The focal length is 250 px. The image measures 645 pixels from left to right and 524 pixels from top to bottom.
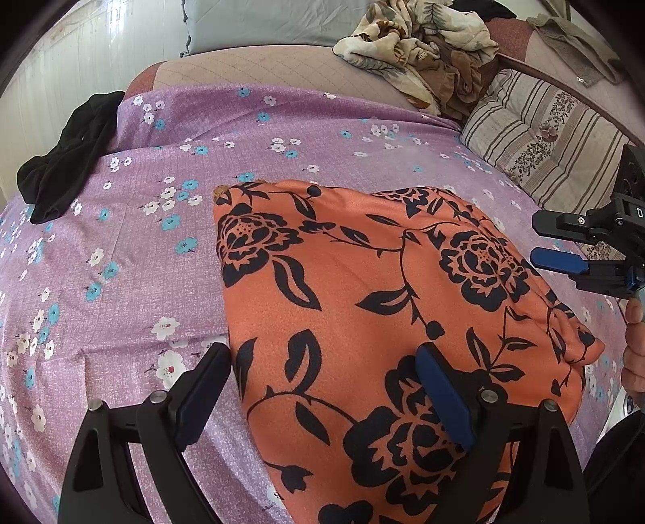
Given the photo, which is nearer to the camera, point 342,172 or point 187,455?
point 187,455

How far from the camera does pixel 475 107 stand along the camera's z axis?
46.9 cm

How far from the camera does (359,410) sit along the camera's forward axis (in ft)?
0.290

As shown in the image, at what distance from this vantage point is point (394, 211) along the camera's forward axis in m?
0.196

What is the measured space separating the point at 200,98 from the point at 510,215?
57.2cm

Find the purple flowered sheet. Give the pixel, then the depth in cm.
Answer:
(120, 262), 18.2 cm

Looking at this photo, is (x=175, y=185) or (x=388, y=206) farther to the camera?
(x=175, y=185)

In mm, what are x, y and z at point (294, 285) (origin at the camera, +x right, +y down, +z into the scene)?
(-12, 5, 117)

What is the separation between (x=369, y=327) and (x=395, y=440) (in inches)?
2.05

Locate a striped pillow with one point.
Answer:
(544, 141)

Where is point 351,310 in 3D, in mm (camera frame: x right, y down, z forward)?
(14, 16, 112)

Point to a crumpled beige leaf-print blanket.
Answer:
(423, 44)

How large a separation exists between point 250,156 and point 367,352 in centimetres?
32.3

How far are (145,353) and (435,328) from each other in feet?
0.604

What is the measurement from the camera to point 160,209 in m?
0.236

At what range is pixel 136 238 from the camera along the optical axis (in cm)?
20.4

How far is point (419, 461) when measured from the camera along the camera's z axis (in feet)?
0.238

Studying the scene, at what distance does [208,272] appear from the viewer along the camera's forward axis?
18.7 centimetres

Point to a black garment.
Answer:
(68, 161)

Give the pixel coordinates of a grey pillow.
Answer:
[262,20]

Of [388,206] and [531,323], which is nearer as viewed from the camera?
[531,323]

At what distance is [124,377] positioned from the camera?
0.119 m
